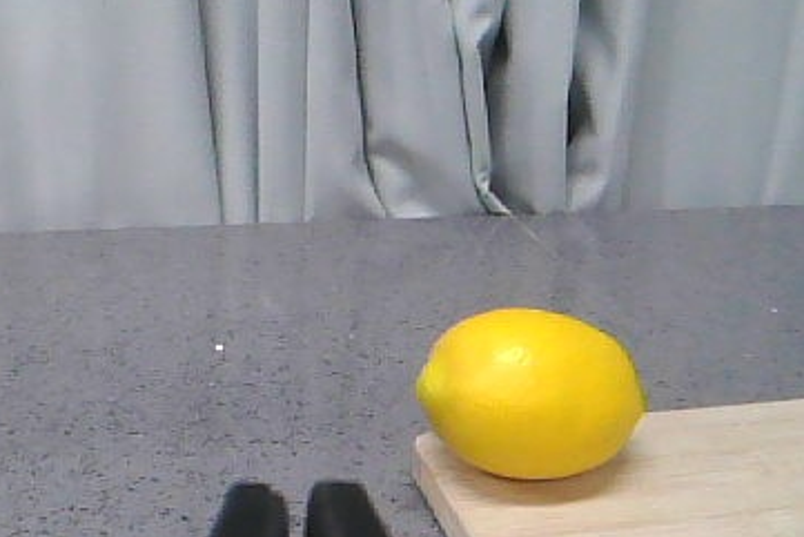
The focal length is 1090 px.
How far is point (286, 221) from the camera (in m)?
0.77
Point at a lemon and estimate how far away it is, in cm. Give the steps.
Pixel: (531, 393)
Edges: (417, 393), (642, 393)
Apparent span = 642 - 417 = 225 px
Actual span ≈ 8.3 cm
Distance = focal length · actual span / apparent span = 1090 · 8.3 / 225 = 40.2 cm
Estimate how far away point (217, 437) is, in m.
0.49
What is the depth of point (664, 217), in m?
0.79
